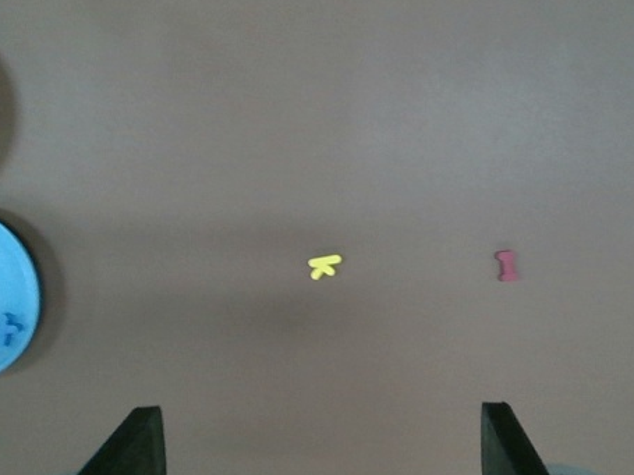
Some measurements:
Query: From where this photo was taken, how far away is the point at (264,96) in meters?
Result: 0.568m
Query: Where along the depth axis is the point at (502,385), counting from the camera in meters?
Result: 0.573m
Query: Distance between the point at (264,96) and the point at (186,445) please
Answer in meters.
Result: 0.399m
